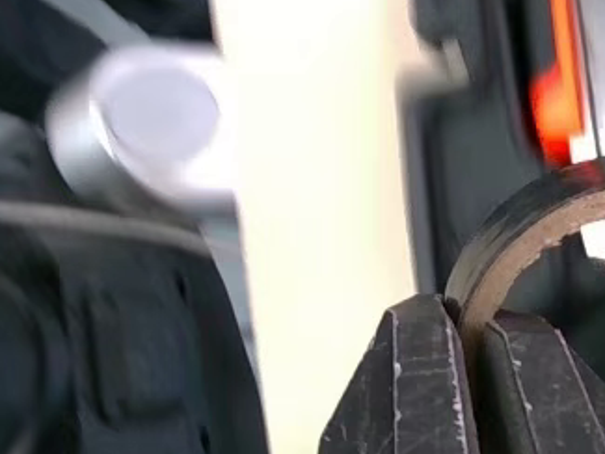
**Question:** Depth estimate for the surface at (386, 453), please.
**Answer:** 6.3 centimeters

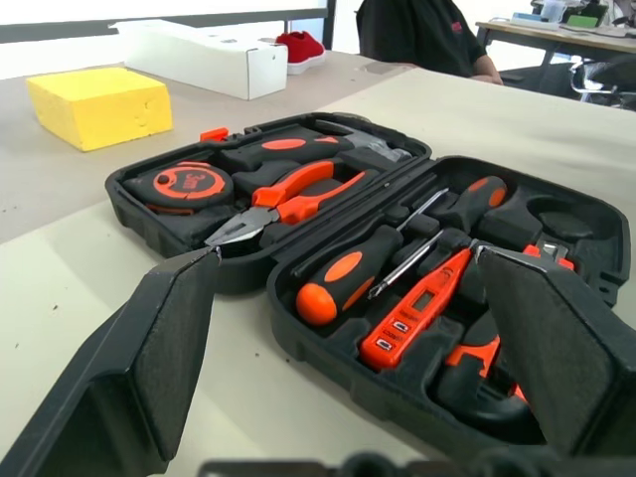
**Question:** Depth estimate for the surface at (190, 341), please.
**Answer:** 8.0 centimeters

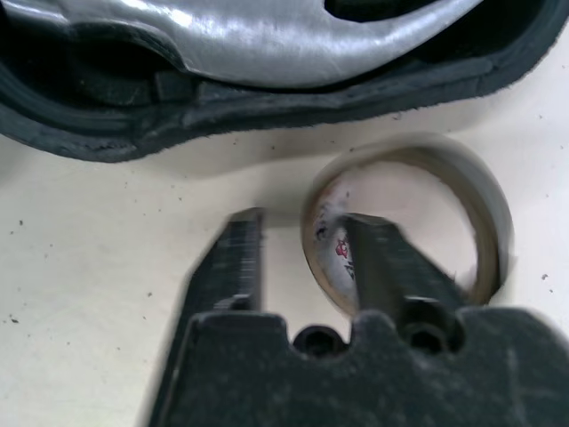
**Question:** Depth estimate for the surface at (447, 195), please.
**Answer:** 12.3 centimeters

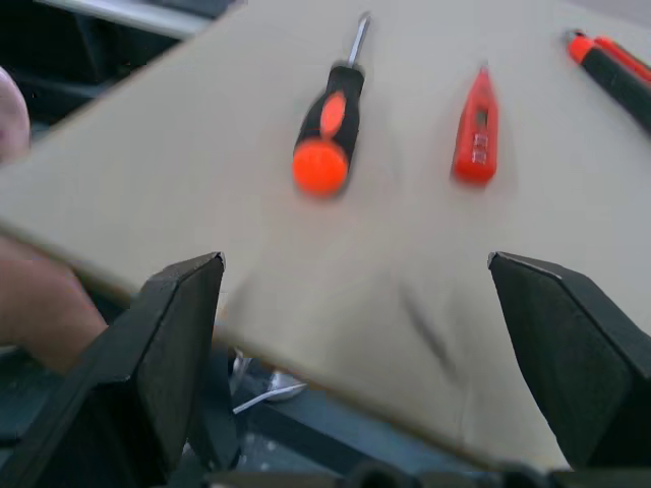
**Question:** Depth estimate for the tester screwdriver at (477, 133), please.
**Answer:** 19.1 centimeters

